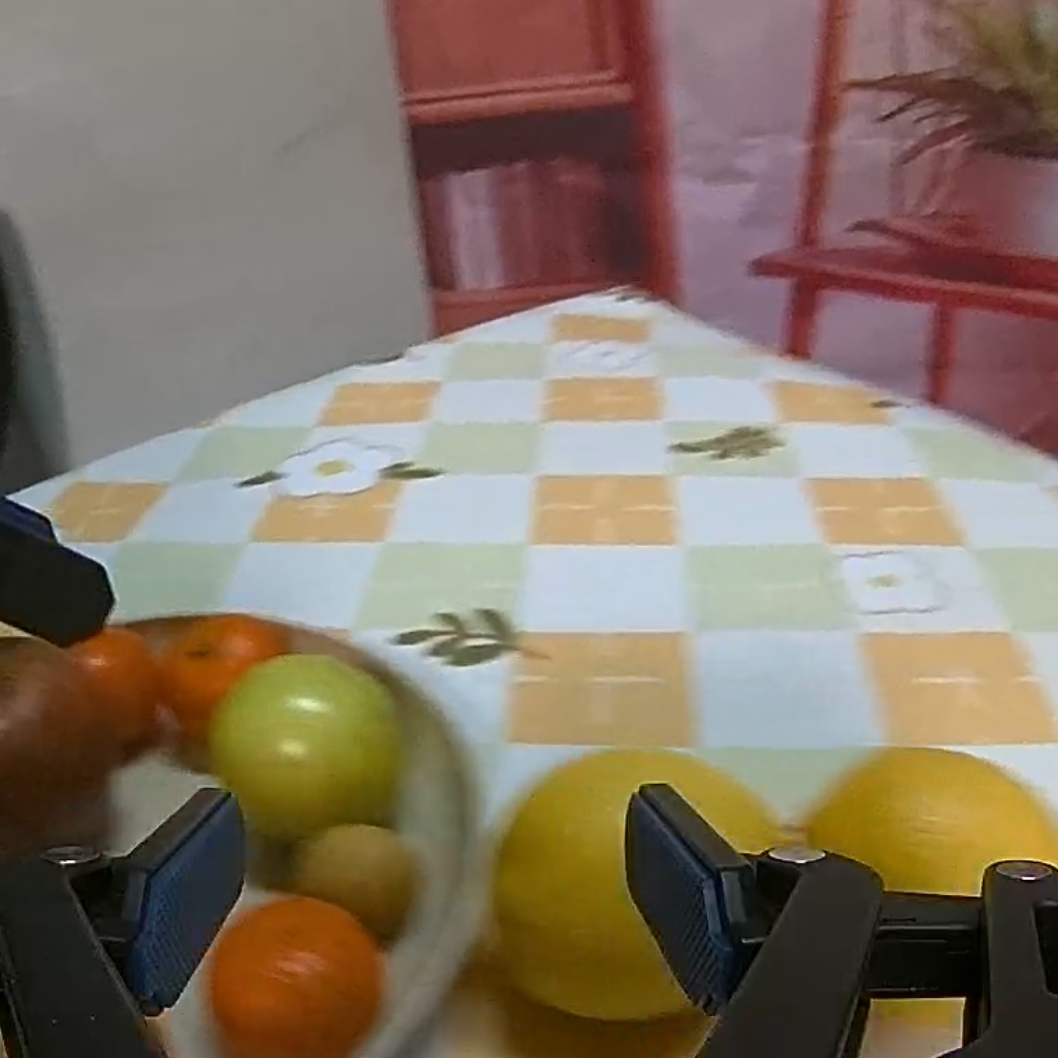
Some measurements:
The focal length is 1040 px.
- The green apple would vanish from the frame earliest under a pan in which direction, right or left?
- right
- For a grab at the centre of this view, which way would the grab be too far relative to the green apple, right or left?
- right
